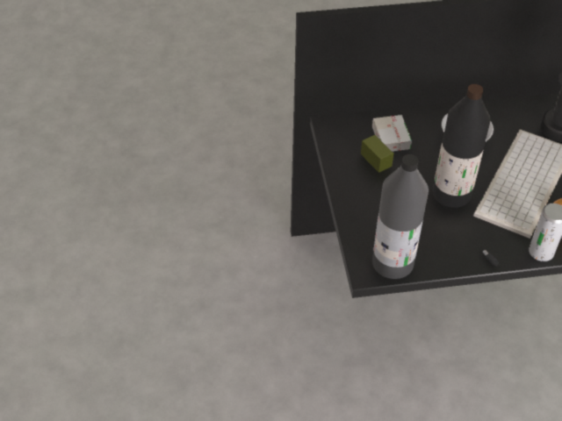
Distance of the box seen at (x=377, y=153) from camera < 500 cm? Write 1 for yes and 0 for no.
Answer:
1
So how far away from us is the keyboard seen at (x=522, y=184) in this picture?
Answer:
Roughly 204 cm.
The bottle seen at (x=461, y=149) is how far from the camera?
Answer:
Roughly 188 cm.
